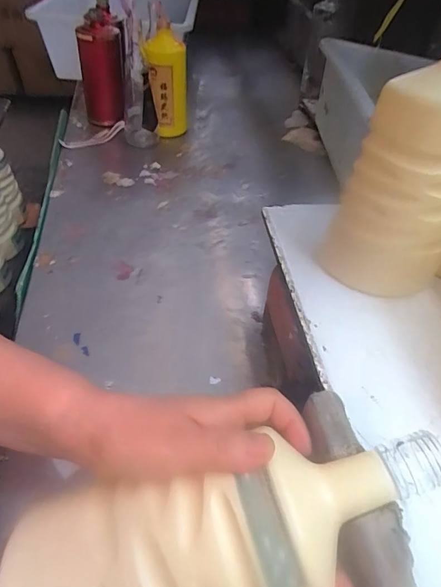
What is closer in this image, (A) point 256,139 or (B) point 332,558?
(B) point 332,558

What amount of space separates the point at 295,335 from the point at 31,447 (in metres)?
0.231

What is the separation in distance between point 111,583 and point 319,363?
0.679ft

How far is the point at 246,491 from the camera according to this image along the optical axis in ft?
0.709

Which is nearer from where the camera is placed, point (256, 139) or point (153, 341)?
point (153, 341)

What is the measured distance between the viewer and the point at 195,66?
4.201 ft

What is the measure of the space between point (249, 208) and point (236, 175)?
10.7 cm

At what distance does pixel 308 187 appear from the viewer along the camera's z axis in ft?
2.481

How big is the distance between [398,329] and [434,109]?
17.5 cm

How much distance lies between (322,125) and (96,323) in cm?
62.0

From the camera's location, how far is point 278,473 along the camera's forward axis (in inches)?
8.79

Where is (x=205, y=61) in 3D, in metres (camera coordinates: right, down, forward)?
(-0.045, -0.697, 1.249)

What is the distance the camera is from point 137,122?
783 mm

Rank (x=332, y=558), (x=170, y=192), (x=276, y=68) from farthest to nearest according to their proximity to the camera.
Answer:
1. (x=276, y=68)
2. (x=170, y=192)
3. (x=332, y=558)

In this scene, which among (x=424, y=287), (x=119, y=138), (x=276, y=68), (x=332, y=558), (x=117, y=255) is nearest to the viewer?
(x=332, y=558)

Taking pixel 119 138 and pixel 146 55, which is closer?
pixel 146 55

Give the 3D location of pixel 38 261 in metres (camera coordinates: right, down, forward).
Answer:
(-0.249, -0.044, 0.564)

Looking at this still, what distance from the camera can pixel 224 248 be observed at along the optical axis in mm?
631

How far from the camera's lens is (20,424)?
10.96 inches

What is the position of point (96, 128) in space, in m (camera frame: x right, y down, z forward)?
(-0.252, -0.338, 0.846)

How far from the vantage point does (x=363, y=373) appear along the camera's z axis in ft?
1.074

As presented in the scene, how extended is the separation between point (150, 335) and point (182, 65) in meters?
0.514

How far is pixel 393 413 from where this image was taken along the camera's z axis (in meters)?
0.305
